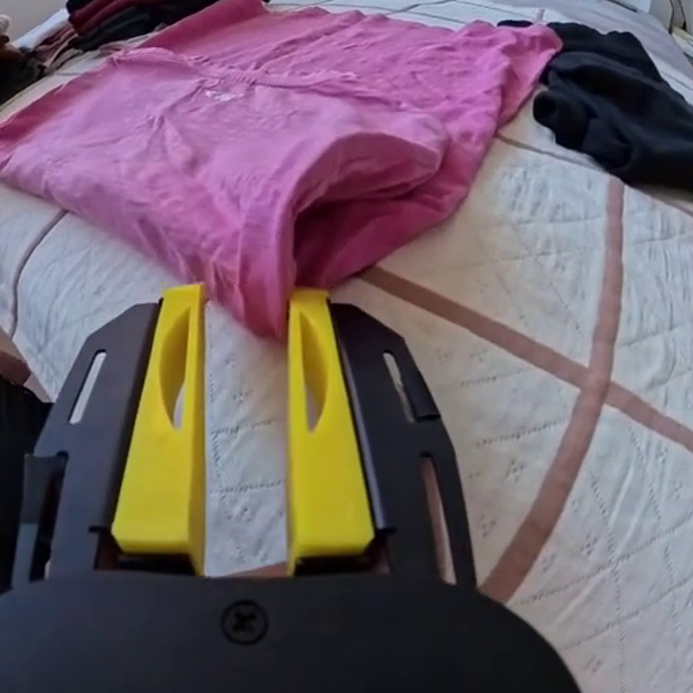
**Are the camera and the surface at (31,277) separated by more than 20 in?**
no

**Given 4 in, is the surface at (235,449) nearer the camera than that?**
no

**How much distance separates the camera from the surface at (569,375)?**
approx. 6.3 in

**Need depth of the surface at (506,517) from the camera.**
approx. 5.2 in

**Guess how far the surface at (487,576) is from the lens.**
approx. 4.9 in

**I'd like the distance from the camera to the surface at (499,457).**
approx. 5.6 in

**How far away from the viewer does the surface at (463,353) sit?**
approx. 6.6 in

